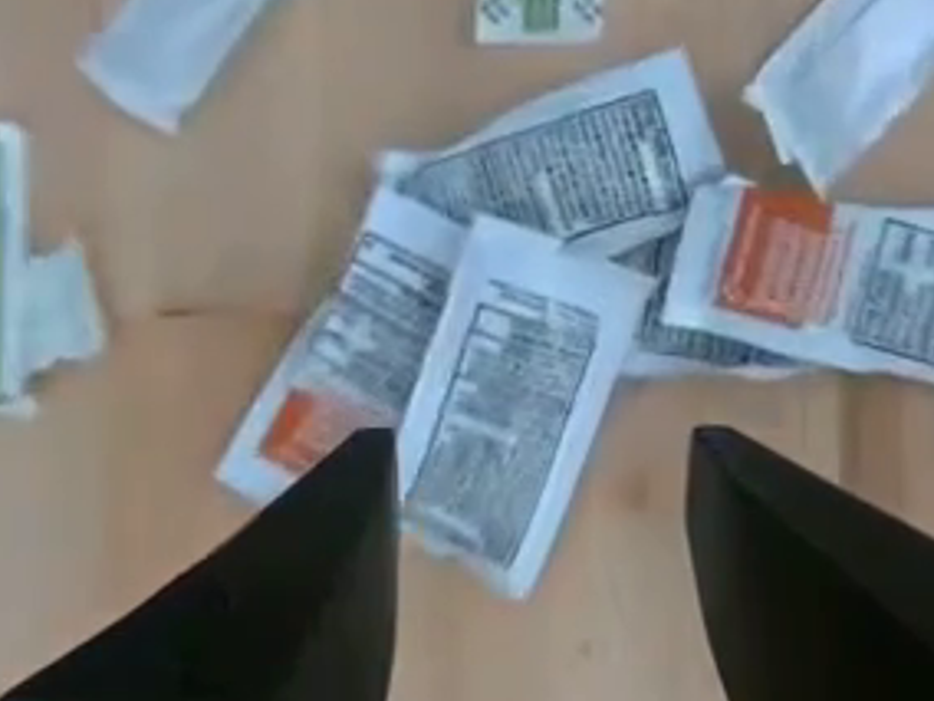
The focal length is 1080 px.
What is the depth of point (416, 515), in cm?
18.9
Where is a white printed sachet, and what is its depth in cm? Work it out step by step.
Location: (876, 291)
Edges: (850, 369), (886, 209)
Size in pixels = √((886 − 850)² + (369 − 209)²) = 164 px
True size ≈ 2.7 cm
Depth = focal length × true size ÷ size in pixels = 1080 × 2.7 ÷ 164 = 17.8 cm
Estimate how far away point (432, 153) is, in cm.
18.8
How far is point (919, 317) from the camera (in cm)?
17.6
